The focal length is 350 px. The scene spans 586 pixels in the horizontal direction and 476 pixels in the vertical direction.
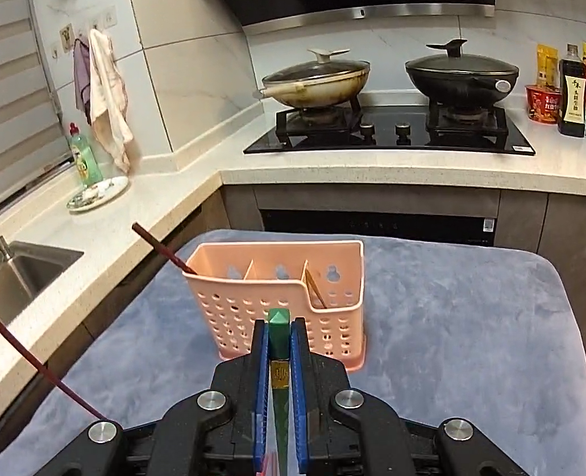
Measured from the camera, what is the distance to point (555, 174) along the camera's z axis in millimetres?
583

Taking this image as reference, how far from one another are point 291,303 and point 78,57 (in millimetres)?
963

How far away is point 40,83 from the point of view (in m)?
0.878

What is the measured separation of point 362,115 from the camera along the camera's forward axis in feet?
3.509

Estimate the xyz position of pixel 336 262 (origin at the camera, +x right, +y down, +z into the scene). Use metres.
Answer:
(0.046, 0.026, 0.377)

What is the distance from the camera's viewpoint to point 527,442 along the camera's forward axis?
10.19 inches

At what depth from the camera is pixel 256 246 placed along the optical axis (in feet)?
1.289

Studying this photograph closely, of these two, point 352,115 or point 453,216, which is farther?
point 352,115

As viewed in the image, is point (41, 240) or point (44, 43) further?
point (44, 43)

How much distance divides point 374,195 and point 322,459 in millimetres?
755

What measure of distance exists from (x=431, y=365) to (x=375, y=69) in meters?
1.082

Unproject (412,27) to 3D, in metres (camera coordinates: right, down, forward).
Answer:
(0.415, -0.719, 1.002)

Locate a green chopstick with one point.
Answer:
[281, 322]

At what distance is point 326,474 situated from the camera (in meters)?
0.062

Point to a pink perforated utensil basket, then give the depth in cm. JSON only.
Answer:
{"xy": [278, 294], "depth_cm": 33.6}

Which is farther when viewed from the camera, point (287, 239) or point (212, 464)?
point (287, 239)

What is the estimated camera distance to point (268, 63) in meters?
1.259

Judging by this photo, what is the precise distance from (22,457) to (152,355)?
260 millimetres

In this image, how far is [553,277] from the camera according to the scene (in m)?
0.443
